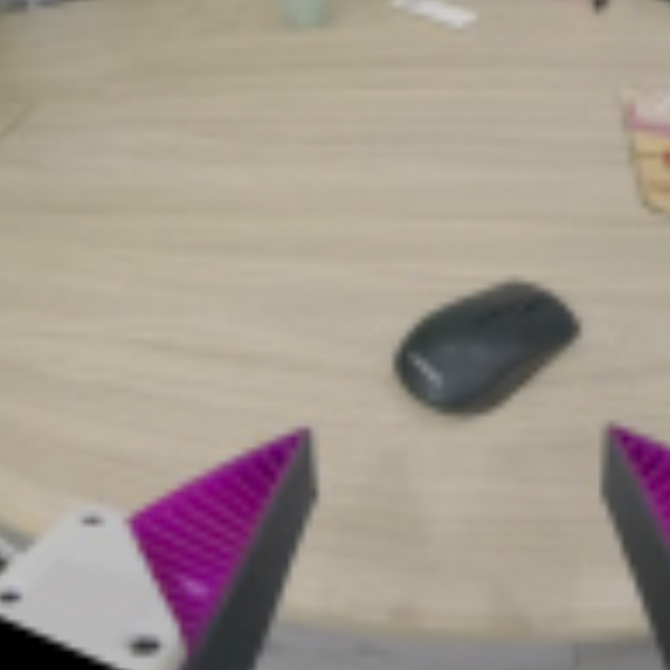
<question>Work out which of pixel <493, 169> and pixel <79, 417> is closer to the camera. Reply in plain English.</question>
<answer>Of the two, pixel <493, 169> and pixel <79, 417>, the one nearest the camera is pixel <79, 417>.</answer>
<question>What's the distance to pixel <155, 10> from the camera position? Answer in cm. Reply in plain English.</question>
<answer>Pixel <155, 10> appears at a camera distance of 89.7 centimetres.</answer>
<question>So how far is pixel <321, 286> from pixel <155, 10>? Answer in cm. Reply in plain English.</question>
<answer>The Euclidean distance from pixel <321, 286> to pixel <155, 10> measures 77.3 centimetres.</answer>
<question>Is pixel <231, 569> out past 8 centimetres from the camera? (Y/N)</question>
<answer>Y</answer>
